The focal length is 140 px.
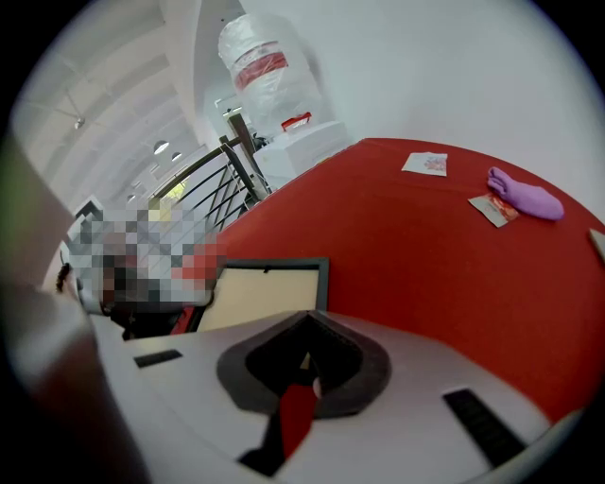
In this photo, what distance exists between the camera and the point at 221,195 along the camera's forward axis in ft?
8.173

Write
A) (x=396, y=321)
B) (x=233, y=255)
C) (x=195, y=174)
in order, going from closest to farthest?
(x=396, y=321) → (x=233, y=255) → (x=195, y=174)

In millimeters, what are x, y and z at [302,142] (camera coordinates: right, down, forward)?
(-8, -296, 382)

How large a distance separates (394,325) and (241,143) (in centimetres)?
220.2

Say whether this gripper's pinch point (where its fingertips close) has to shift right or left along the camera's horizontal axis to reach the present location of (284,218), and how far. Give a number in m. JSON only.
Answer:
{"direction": "left", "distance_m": 0.032}

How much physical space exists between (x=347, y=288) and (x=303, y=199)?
0.197m

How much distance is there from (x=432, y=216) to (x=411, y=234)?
46 millimetres

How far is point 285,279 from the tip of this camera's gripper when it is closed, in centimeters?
5.0

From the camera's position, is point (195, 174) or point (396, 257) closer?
point (396, 257)

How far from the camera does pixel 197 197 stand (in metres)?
2.117

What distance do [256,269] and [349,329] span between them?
5.41 inches

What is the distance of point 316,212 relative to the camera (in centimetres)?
23.5

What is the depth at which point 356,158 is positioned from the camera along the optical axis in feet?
1.112

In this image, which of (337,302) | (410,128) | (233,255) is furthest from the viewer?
(410,128)

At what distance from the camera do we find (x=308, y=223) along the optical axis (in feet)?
0.725

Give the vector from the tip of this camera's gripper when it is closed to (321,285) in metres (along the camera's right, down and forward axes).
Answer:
(0.023, -0.008, 0.030)

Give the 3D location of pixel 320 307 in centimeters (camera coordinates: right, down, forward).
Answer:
(1.4, 6.2, 12.4)

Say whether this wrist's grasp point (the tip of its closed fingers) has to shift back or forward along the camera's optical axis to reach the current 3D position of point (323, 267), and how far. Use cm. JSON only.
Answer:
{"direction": "forward", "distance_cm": 4.5}

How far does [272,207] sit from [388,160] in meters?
0.290

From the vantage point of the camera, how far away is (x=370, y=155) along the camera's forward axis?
1.078 feet

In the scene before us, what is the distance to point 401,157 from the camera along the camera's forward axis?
0.271m

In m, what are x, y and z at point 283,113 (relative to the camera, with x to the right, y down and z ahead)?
(-0.072, -0.405, 0.367)

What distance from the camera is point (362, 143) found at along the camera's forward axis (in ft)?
1.386

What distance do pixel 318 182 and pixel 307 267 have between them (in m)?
0.222

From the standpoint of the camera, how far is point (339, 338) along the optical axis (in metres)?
0.071

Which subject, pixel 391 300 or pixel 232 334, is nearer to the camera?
pixel 232 334

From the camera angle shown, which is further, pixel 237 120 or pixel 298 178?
pixel 237 120
